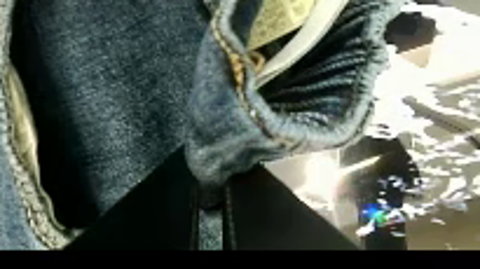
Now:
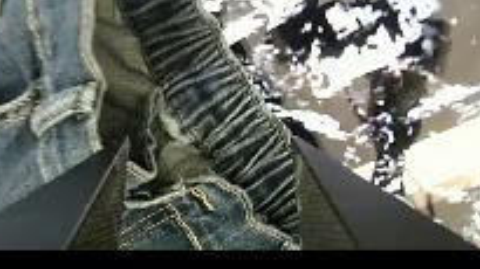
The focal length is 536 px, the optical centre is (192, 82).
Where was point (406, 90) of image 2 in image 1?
out of view
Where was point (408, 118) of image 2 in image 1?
out of view
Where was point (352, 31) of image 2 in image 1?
out of view
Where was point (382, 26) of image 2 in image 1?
out of view
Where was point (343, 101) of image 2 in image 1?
out of view
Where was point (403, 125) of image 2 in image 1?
out of view
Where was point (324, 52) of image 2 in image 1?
out of view
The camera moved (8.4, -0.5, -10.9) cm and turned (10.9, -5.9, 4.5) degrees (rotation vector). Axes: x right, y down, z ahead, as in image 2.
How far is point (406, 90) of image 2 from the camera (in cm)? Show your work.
Match in image 1: out of view, so can't triangulate
Estimated depth ≈ 26.8 cm
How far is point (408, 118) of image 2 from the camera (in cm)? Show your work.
Match in image 1: out of view, so can't triangulate
Estimated depth ≈ 27.1 cm
